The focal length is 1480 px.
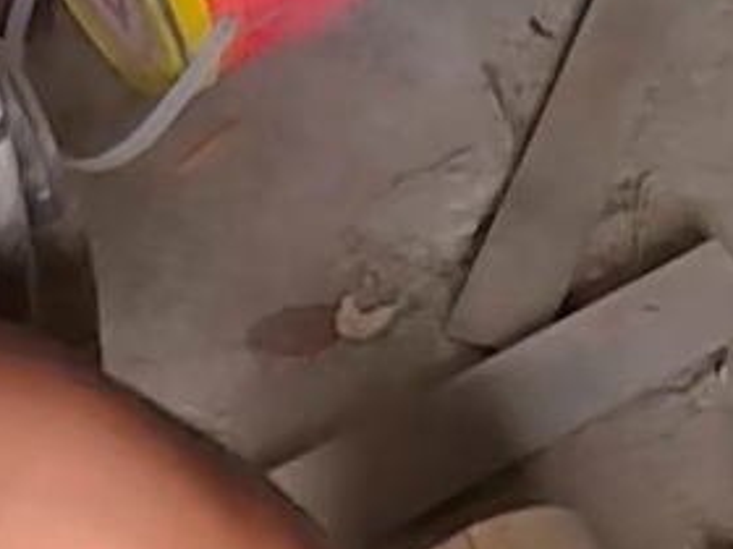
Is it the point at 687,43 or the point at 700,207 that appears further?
the point at 687,43

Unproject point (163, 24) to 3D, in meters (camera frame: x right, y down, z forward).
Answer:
(-0.106, -0.132, 0.792)

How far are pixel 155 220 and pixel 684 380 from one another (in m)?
0.30

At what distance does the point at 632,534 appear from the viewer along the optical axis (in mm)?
699

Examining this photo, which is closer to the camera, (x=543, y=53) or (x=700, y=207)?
(x=700, y=207)

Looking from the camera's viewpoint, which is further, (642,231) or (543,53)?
(543,53)

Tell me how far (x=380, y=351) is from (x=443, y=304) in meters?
0.04

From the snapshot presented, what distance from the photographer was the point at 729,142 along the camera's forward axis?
2.782ft

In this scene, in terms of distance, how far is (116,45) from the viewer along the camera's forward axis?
0.87 metres

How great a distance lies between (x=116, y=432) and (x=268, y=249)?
1.652 ft

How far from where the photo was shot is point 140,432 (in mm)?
318

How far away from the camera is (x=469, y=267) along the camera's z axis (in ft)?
2.62

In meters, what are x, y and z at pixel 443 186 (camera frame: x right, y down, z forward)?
(0.044, -0.049, 0.834)

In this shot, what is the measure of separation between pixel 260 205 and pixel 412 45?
157mm

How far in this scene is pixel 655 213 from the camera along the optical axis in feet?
2.66

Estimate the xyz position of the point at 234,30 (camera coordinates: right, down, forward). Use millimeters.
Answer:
(-71, -132, 805)

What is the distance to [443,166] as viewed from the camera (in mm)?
842

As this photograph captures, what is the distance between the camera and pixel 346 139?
877 millimetres

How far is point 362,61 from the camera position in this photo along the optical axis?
0.92 meters

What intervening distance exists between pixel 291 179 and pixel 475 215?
0.11 m

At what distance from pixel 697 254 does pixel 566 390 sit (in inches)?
4.51
